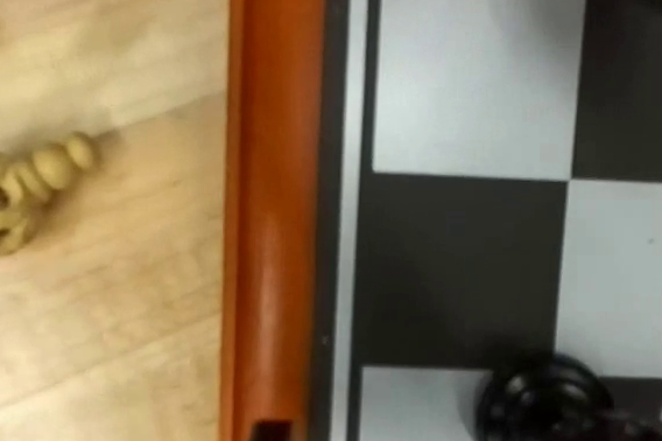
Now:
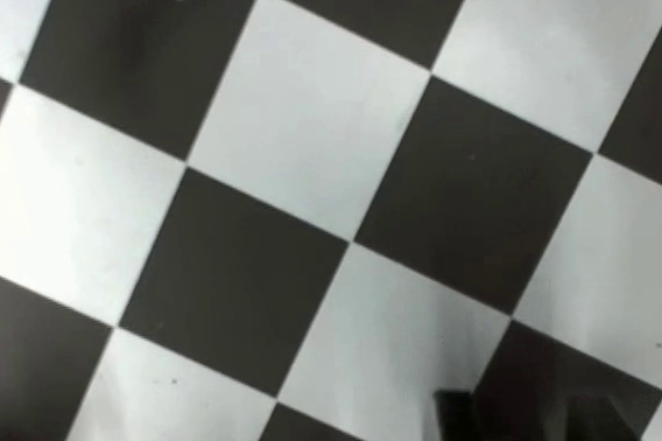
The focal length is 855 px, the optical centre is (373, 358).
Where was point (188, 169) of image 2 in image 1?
out of view
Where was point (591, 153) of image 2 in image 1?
out of view
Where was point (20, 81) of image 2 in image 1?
out of view
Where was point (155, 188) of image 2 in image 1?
out of view
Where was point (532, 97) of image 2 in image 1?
out of view
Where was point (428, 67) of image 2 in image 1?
out of view
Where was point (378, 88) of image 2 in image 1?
out of view
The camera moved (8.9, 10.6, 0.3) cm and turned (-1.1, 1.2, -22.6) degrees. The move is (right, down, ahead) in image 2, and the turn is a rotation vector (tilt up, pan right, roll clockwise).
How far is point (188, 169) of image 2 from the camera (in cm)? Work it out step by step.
Match in image 1: out of view, so can't triangulate
Depth: about 18.5 cm
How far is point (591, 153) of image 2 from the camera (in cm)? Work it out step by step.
Match in image 1: out of view, so can't triangulate
Depth: about 18.4 cm
